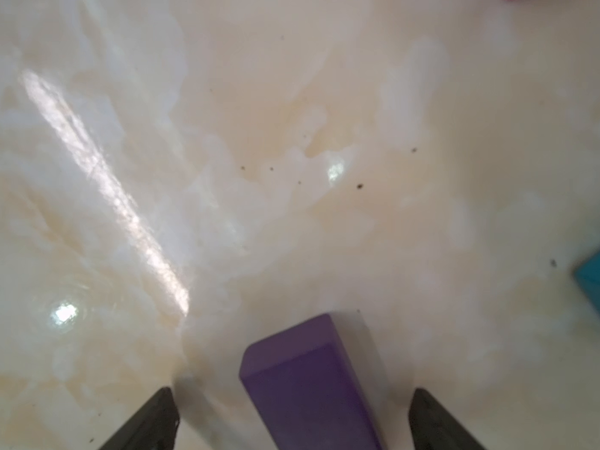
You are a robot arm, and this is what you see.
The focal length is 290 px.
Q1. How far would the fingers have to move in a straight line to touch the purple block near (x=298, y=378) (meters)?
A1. 0.020 meters

